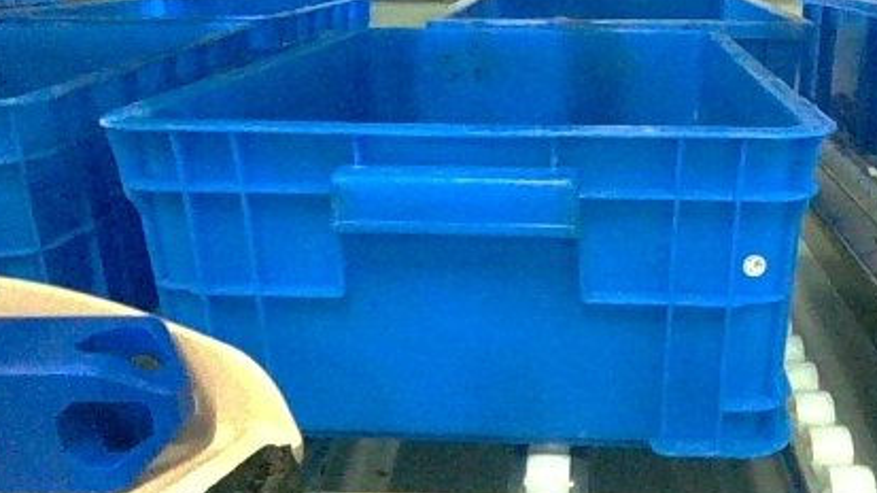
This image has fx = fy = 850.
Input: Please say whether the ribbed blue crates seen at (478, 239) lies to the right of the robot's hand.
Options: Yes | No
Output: No
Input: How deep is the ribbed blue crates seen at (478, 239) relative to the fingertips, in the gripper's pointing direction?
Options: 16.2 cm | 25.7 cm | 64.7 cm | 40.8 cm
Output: 25.7 cm
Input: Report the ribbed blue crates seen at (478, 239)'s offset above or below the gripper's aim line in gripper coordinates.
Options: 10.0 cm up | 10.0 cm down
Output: 10.0 cm down
